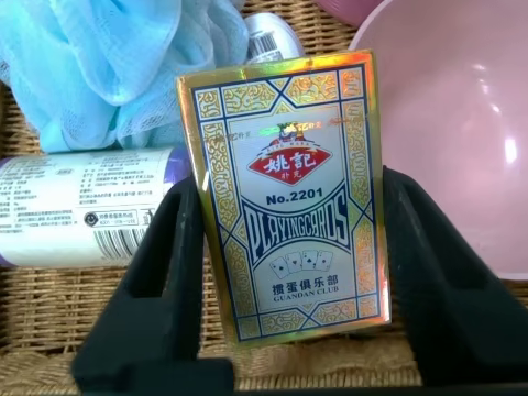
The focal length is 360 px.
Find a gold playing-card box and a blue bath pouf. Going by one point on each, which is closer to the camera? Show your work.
Gold playing-card box: at (290, 204), depth ≈ 11.0 cm
Blue bath pouf: at (110, 66), depth ≈ 15.1 cm
Depths: 11.0 < 15.1
Closer to the camera: gold playing-card box
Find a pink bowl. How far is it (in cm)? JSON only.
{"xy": [510, 131], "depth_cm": 21.4}
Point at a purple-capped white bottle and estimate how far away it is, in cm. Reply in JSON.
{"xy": [70, 209], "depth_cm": 17.9}
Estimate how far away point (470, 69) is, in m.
0.21
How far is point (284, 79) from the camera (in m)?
0.10
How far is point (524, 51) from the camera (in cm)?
19.7
